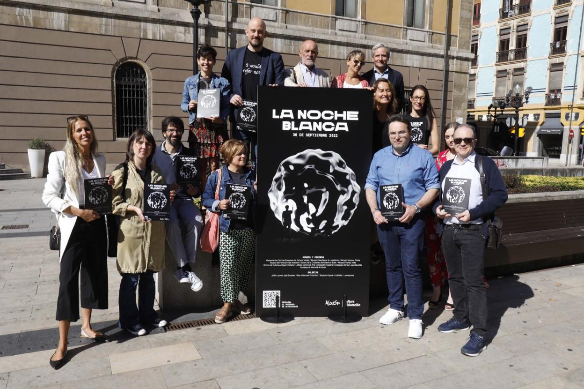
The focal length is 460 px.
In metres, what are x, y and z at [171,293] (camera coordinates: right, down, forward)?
(-1.34, 1.09, 5.13)

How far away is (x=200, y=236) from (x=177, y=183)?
1.97 feet

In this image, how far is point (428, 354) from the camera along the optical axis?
4.21 m

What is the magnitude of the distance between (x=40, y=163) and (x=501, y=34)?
45.1m

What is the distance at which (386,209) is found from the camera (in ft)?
14.5

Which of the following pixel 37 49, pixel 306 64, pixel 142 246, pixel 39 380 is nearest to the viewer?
pixel 39 380

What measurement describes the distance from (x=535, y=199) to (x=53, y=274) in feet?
24.3

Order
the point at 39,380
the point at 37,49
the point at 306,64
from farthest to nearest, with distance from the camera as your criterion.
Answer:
the point at 37,49 → the point at 306,64 → the point at 39,380

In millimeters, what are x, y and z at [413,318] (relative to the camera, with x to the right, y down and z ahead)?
(1209, 1232, 4613)

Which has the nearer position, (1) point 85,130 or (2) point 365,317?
(1) point 85,130

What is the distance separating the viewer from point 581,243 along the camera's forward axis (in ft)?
23.9

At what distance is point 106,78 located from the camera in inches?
693

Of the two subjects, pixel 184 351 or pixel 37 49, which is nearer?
pixel 184 351

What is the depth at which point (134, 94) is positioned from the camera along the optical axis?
18.4 m

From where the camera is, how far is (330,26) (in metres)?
21.4

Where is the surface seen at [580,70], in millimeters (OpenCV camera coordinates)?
(24409, -10512, 39219)

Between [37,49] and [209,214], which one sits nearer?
[209,214]

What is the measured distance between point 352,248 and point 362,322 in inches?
30.9

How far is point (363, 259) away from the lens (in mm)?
4984

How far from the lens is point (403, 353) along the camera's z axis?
4219 mm

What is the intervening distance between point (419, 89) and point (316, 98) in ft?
4.32

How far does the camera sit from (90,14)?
16922mm

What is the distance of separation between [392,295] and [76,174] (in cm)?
331
